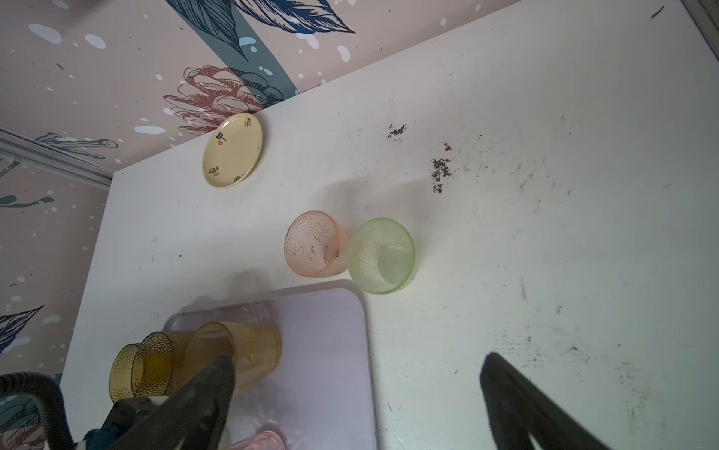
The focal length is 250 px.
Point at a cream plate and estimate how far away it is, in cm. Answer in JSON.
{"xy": [233, 149], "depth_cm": 51.0}
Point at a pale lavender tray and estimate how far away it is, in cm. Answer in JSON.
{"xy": [311, 402], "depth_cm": 32.3}
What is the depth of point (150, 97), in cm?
50.0
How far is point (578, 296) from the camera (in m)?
0.252
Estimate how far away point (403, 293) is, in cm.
31.7
